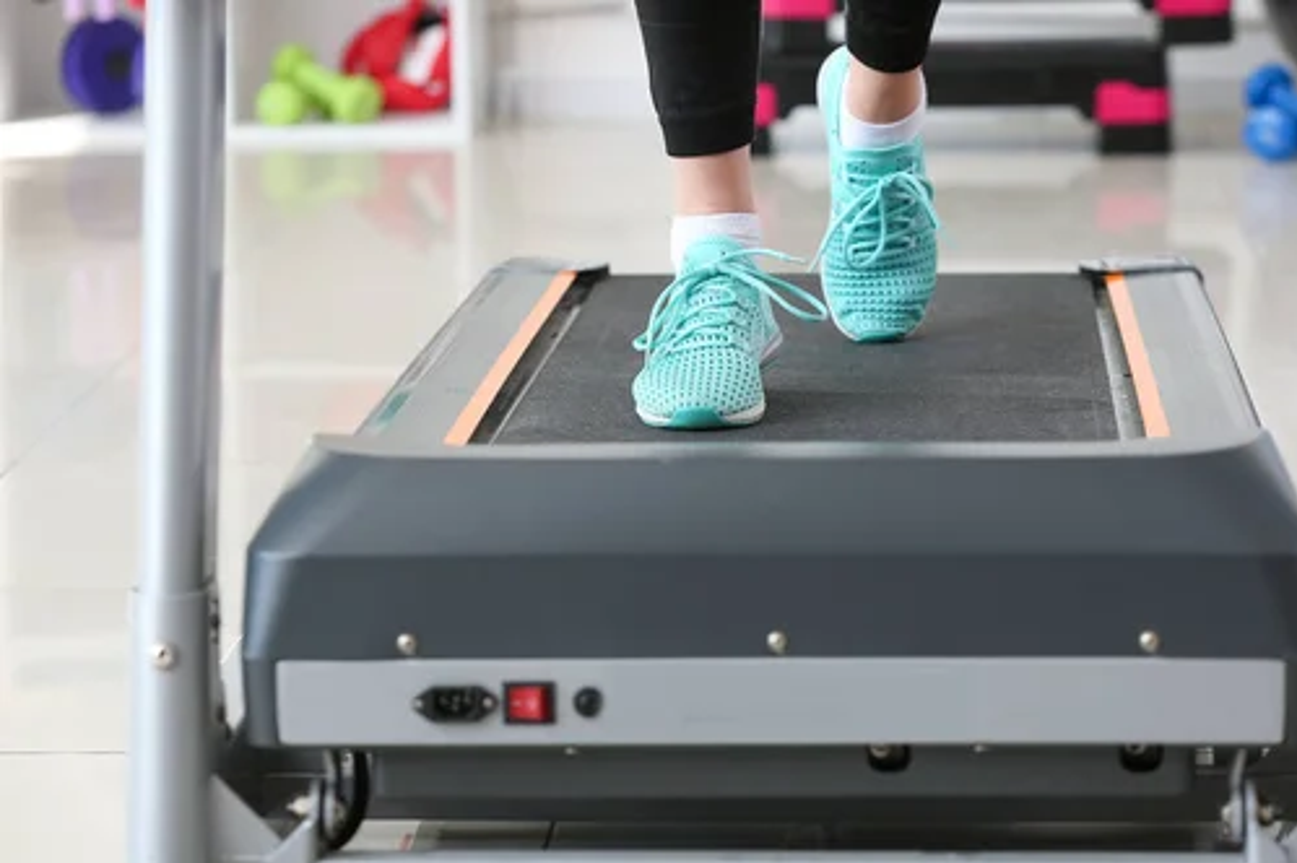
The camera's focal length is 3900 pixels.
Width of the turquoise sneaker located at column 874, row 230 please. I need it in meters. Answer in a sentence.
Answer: Side to side, the width of the turquoise sneaker located at column 874, row 230 is about 0.081 m.
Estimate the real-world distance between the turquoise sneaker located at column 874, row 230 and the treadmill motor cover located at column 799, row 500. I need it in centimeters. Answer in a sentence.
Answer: The straight-line distance between the turquoise sneaker located at column 874, row 230 and the treadmill motor cover located at column 799, row 500 is 54.9 cm.
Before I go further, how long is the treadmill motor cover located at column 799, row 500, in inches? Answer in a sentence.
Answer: A ruler laid along the treadmill motor cover located at column 799, row 500 would read about 23.3 in.
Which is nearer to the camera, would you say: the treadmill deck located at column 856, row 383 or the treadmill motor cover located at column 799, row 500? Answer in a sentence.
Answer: In this photo, of the treadmill deck located at column 856, row 383 and the treadmill motor cover located at column 799, row 500, the one closer to the camera is the treadmill motor cover.
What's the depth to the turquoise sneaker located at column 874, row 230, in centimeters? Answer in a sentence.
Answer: From the lens, the turquoise sneaker located at column 874, row 230 is about 279.0 cm away.
